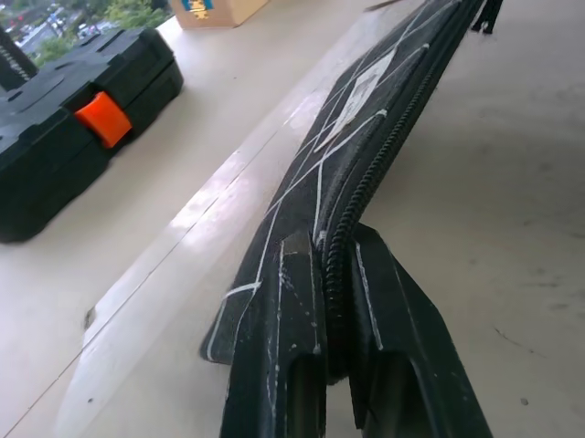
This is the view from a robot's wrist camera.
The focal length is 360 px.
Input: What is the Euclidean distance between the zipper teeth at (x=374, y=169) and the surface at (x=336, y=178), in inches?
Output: 0.4 inches
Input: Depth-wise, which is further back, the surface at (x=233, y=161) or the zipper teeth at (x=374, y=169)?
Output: the surface at (x=233, y=161)
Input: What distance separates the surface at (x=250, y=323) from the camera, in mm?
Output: 64 millimetres
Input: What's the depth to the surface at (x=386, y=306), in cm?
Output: 6.2 centimetres
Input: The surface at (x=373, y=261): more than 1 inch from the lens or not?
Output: yes
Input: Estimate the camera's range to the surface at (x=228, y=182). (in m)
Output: 0.242 metres
